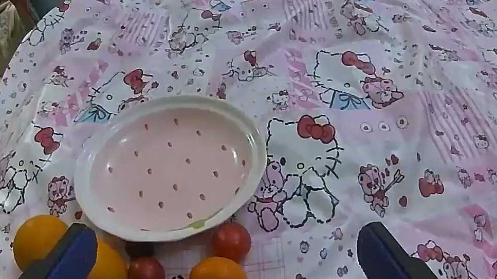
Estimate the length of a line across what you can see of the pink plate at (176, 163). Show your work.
Physical span: about 19.4 cm
Edges: (79, 204), (259, 133)
Span in pixels = sqrt((259 - 79)^2 + (204 - 133)^2) = 193 px
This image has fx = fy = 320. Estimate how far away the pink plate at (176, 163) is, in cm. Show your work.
Depth = focal length * physical span / span in pixels = 320 * 19.4 / 193 = 32.2 cm
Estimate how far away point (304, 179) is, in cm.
29.3
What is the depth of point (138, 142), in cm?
36.5
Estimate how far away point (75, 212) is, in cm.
29.5
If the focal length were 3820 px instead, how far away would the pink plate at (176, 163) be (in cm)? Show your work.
Depth = focal length * physical span / span in pixels = 3820 * 19.4 / 193 = 384.0 cm
